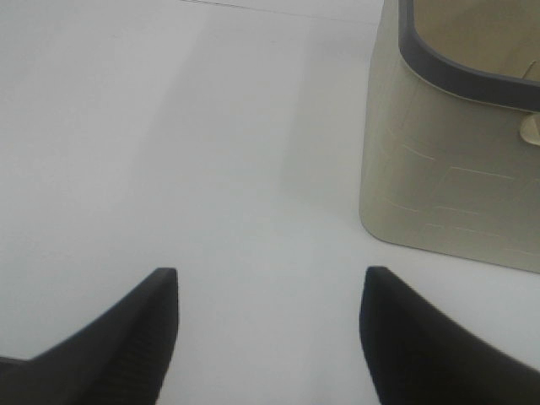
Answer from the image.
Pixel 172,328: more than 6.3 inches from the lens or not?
no
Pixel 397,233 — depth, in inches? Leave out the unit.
15.2
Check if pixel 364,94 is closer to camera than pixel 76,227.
no
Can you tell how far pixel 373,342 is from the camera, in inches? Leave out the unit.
4.3
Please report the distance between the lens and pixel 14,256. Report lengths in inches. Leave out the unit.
14.8
